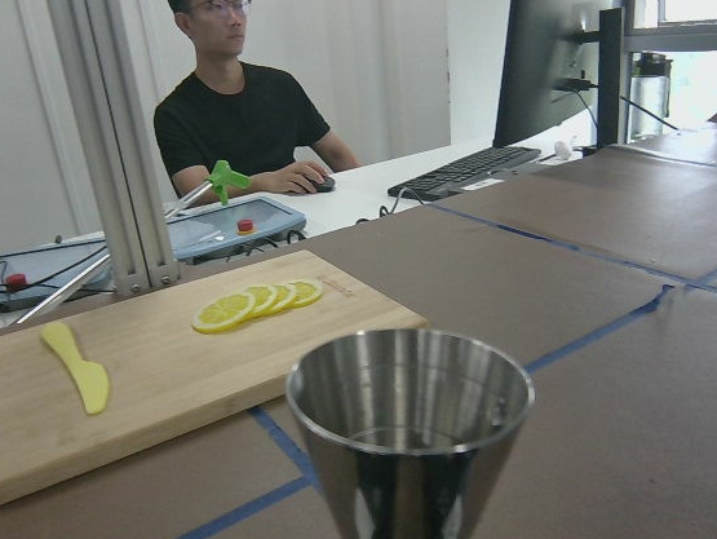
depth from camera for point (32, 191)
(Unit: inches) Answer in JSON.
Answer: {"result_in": 90.0}
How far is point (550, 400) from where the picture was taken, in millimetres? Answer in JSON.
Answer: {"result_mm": 411}
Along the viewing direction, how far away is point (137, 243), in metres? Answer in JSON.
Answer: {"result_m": 0.633}
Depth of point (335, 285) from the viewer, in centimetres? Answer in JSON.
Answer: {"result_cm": 58.9}
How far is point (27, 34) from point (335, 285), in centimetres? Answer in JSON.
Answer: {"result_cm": 212.5}
